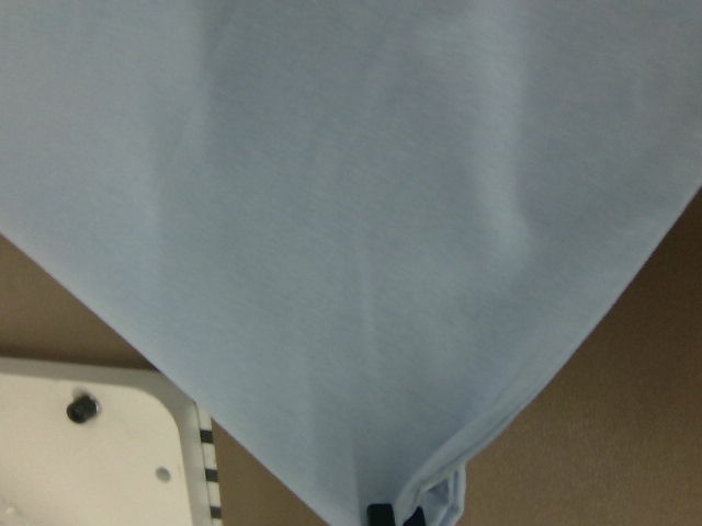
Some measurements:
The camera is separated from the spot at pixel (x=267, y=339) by 0.179 m.
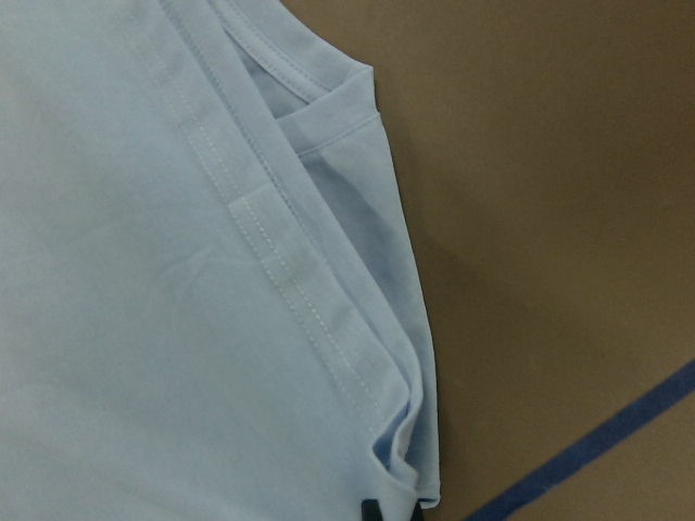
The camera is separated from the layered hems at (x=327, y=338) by 0.195 m.
